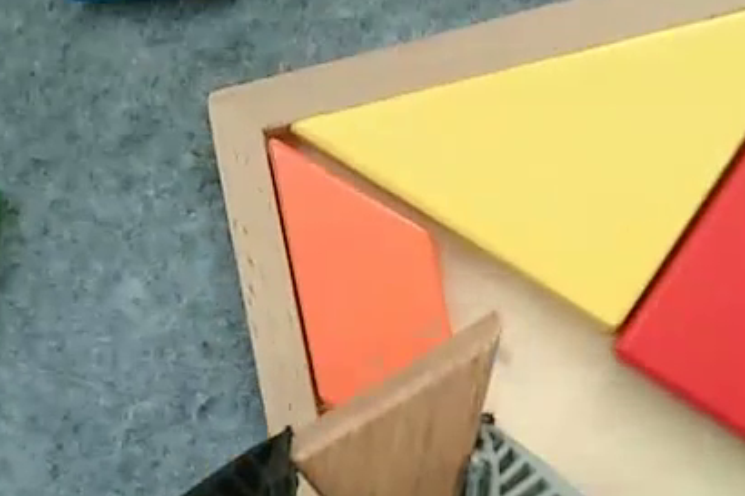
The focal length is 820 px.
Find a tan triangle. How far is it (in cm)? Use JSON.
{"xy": [384, 456], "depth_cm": 11.5}
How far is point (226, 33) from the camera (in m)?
0.16
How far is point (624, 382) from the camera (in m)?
0.15
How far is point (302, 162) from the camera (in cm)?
15.0
